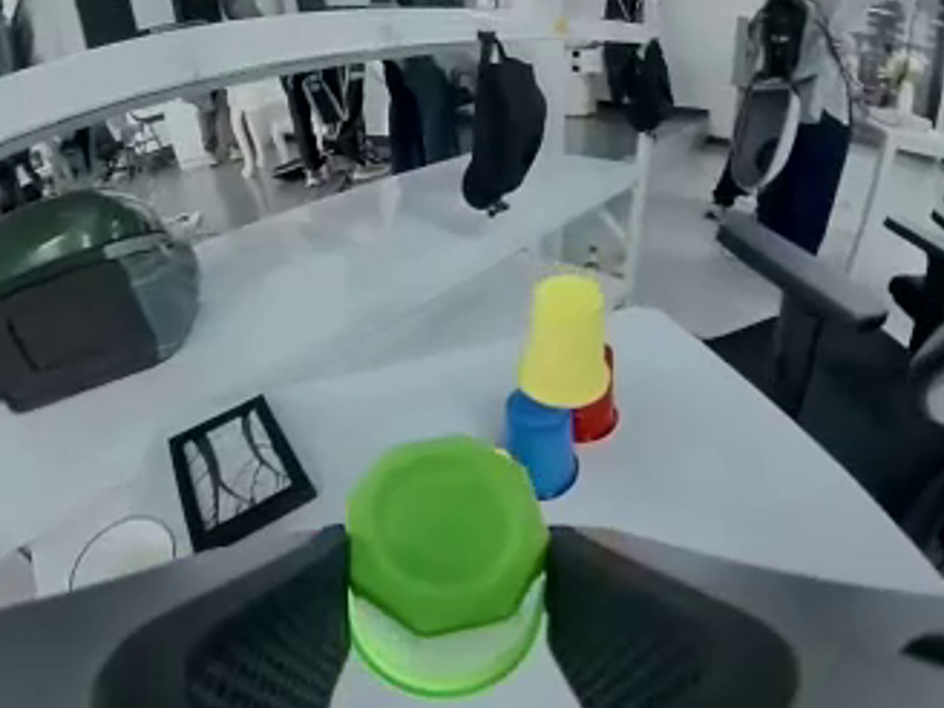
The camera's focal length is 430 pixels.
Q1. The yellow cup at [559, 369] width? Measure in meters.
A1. 0.054m

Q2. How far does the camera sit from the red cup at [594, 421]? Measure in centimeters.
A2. 36.5cm

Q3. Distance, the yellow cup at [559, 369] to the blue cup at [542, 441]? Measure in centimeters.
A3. 5.5cm

